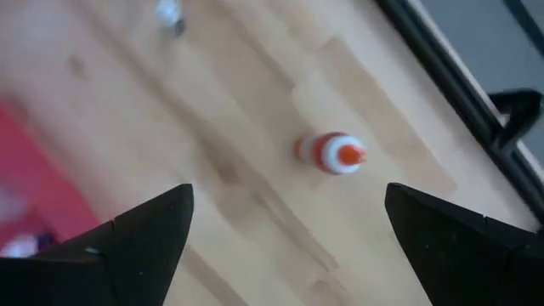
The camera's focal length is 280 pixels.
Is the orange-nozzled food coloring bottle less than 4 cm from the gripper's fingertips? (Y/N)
N
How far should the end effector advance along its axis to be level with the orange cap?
9.2 cm
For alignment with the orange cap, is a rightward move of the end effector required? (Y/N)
Y
